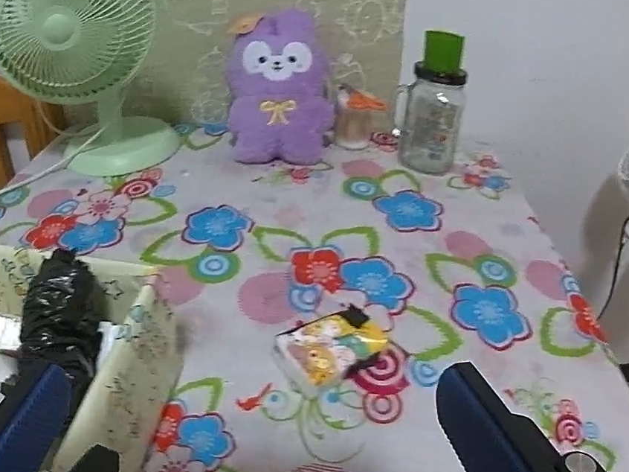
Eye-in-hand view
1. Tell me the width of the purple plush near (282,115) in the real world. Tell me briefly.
About 12.5 centimeters across.
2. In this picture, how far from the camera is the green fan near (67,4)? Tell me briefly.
Approximately 41.9 centimeters.
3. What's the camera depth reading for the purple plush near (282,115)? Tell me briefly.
About 56.6 centimeters from the camera.
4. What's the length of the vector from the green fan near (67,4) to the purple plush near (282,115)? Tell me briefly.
29.5 centimeters or so.
